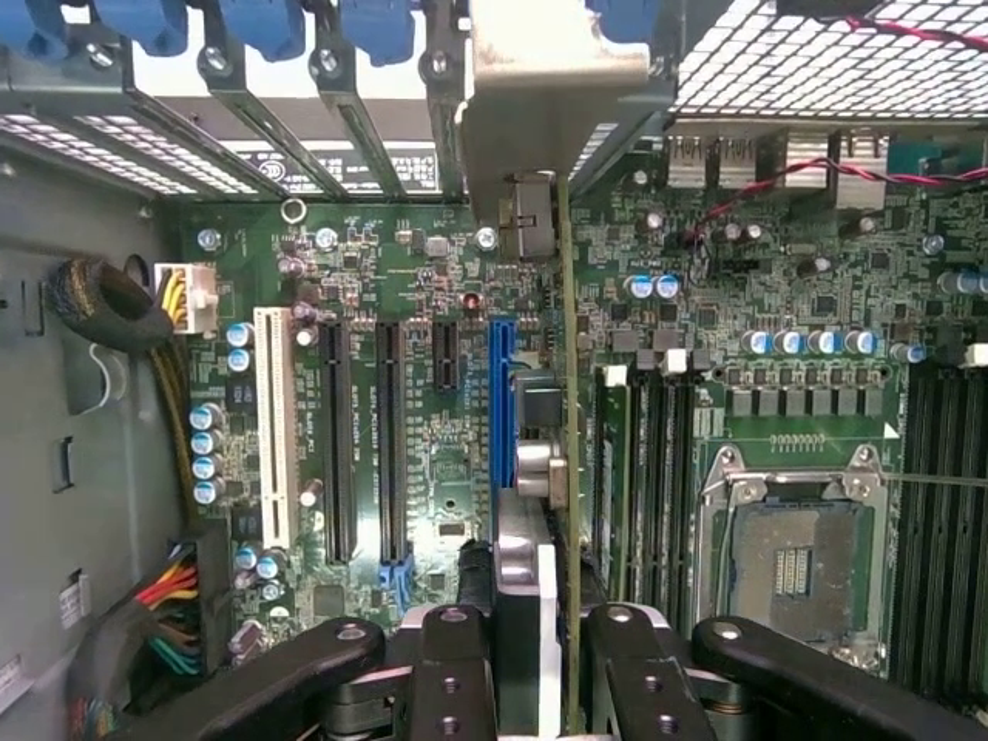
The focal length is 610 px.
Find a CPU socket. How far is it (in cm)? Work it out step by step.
Pixel: (795, 564)
Edge pixels: (696, 542), (887, 558)
Span in the image = √((887 − 696)² + (558 − 542)²) = 192 px
Actual span ≈ 7.9 cm
Distance from the camera = focal length × actual span ÷ span in the image = 610 × 7.9 ÷ 192 = 25.1 cm
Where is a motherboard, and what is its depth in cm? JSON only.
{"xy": [417, 278], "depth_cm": 22.3}
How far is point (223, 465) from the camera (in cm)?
22.5
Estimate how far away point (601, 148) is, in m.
0.15
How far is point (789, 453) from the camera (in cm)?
23.6
